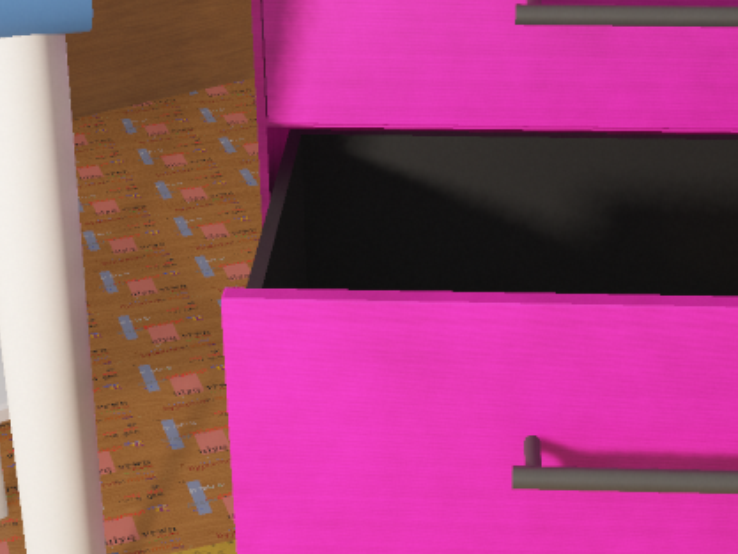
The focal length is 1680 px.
the surface at (x=632, y=496) to the surface at (x=223, y=305) dist (centimeters):
22.0
the surface at (x=568, y=181) camera range (centimeters):
103.0
deeper of the surface at (x=615, y=252) and the surface at (x=632, y=496):
surface at (x=615, y=252)
the surface at (x=303, y=207) camera depth (centimeters):
104.8
the surface at (x=223, y=305) observed depth (centimeters):
78.4
depth to the surface at (x=572, y=207) (centimeters):
103.8
viewer distance to the surface at (x=521, y=114) (centimeters):
93.2
est. distance the surface at (x=568, y=181) to the surface at (x=572, y=207) (centimeters):
1.8
